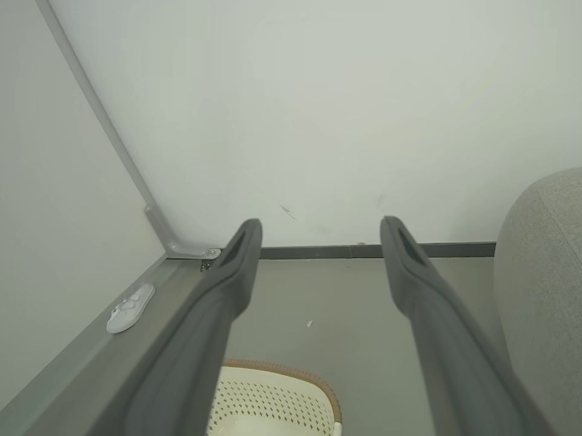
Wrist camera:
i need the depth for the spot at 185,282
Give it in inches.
about 37.3 in
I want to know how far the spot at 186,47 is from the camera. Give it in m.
about 0.630 m
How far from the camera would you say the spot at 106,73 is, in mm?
about 727 mm
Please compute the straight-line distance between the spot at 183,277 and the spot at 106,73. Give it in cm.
about 60.1 cm
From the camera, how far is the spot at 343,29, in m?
about 0.522 m
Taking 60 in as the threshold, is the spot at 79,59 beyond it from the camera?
no
